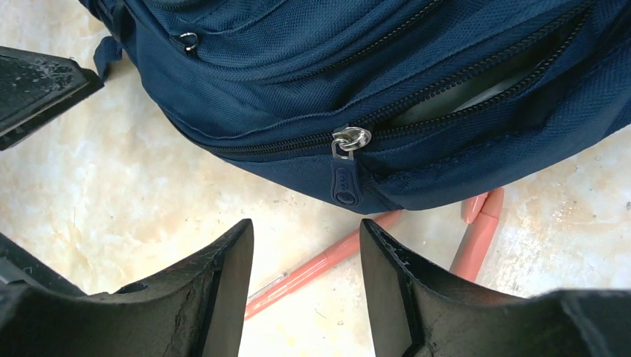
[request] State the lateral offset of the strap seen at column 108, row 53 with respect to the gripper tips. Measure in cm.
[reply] 16.7 cm to the left
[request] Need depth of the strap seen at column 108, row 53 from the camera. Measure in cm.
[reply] 26.3 cm
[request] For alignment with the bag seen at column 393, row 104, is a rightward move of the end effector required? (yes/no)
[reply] Yes
